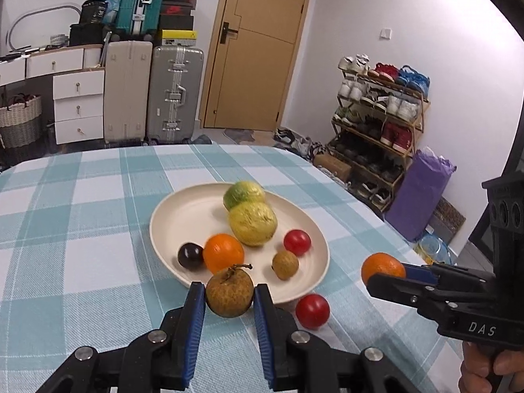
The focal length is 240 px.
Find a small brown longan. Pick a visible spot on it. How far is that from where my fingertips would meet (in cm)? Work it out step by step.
Where the fingertips would meet: at (228, 289), depth ≈ 13.1 cm
Small brown longan: at (285, 264), depth ≈ 23.0 cm
Forward = object depth - fingertip depth = 23.0 - 13.1 = 9.9 cm
Right of the fingertips ≈ 5.6 cm
Down from the fingertips ≈ 0.2 cm
Distance = √(forward² + right² + down²) = √(9.9² + 5.6² + 0.2²) = 11.4 cm
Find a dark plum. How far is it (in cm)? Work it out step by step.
Pixel: (190, 255)
Edges: (186, 269), (195, 243)
Size in the image = √((195 - 186)² + (269 - 243)²) = 28 px
Actual size ≈ 2.5 cm
Distance from the camera = focal length · actual size / size in the image = 240 · 2.5 / 28 = 21.4 cm
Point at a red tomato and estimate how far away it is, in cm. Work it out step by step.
Pixel: (297, 242)
Edges: (285, 234), (309, 249)
Size in the image = √((309 - 285)² + (249 - 234)²) = 28 px
Actual size ≈ 3.3 cm
Distance from the camera = focal length · actual size / size in the image = 240 · 3.3 / 28 = 28.3 cm
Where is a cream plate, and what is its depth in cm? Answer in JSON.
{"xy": [172, 220], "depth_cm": 27.9}
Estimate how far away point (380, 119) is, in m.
1.38
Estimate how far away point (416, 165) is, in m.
1.12
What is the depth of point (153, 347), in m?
0.07
